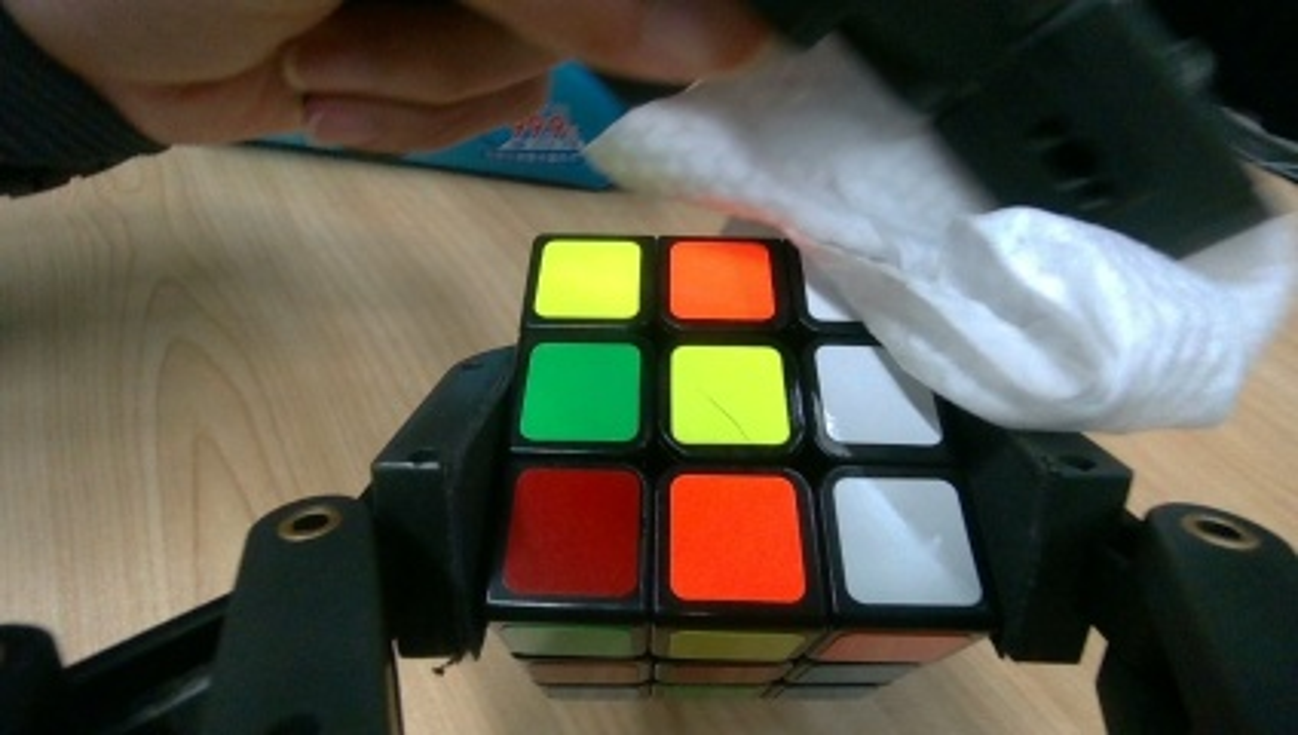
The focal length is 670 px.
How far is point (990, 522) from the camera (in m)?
0.08
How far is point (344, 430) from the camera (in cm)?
18.8
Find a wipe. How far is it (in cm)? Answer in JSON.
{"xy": [1069, 332], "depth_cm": 8.1}
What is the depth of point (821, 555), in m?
0.08
